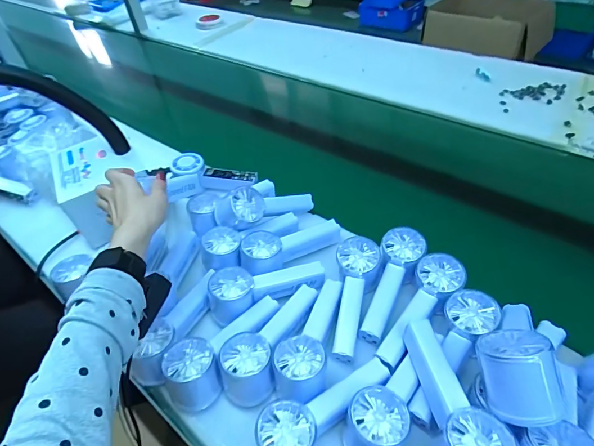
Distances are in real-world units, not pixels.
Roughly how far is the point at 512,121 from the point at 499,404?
2.088ft

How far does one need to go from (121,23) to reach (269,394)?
151.1 centimetres

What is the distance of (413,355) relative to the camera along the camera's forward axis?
37.9cm

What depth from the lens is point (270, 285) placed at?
1.552 feet

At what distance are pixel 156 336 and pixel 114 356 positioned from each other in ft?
0.43

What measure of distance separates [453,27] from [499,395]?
7.372 feet

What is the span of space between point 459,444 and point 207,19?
1.44 m

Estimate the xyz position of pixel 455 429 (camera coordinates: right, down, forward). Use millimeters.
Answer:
(129, 168, 300)

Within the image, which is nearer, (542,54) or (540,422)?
(540,422)

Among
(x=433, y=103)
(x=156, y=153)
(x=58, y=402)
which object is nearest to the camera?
(x=58, y=402)

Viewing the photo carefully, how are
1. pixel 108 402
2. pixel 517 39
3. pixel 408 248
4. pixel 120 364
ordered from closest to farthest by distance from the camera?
pixel 108 402 < pixel 120 364 < pixel 408 248 < pixel 517 39

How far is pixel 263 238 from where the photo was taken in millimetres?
507

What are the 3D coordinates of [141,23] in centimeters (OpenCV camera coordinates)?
(-54.8, -70.1, 129.7)

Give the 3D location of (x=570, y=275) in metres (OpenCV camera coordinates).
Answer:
(0.550, 0.106, 0.741)

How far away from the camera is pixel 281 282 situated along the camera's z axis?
1.571 feet

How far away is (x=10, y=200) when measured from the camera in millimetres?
691

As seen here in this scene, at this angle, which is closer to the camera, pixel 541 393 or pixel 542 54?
pixel 541 393

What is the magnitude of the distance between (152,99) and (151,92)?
0.03 metres

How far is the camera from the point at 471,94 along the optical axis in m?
0.84

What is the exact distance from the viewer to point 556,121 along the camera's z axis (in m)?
0.72

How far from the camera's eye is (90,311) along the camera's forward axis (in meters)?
0.30

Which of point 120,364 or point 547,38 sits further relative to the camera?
point 547,38

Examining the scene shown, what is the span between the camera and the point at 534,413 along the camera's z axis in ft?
0.96
